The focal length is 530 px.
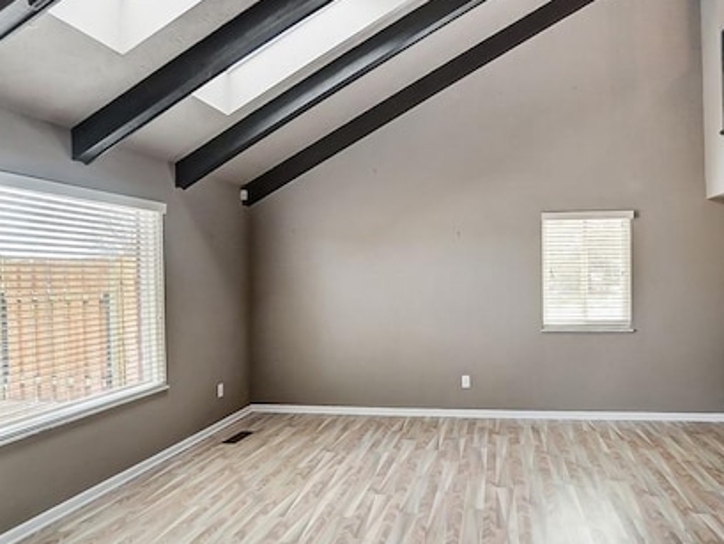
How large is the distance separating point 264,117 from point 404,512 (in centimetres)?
303

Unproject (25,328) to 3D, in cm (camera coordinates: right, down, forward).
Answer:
(-190, 32, 327)

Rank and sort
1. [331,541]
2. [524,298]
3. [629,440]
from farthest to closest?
[524,298] → [629,440] → [331,541]

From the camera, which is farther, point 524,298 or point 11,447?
point 524,298

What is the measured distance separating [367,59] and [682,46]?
3.13 m

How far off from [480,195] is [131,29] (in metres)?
3.28

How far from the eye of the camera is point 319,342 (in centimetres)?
559

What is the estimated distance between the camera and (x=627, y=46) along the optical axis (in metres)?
4.78

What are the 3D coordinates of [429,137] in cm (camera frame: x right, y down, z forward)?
(69, -135, 528)

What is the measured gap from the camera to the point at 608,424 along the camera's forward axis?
4.72 metres

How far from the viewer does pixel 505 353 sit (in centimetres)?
510

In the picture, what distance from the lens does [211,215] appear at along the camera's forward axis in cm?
514

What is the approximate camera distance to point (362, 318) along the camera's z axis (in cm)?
548

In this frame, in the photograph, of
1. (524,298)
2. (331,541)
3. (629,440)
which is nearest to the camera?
(331,541)

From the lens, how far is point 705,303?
15.2ft

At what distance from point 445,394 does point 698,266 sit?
8.88 ft

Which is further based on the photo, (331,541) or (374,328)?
(374,328)

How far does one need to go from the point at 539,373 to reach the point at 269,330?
279 centimetres

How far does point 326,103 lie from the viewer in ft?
15.3

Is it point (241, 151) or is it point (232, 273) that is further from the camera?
point (232, 273)

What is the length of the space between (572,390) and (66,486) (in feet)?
13.4

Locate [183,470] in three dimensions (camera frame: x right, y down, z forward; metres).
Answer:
(-1.31, 1.48, 4.14)

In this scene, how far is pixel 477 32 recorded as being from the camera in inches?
186
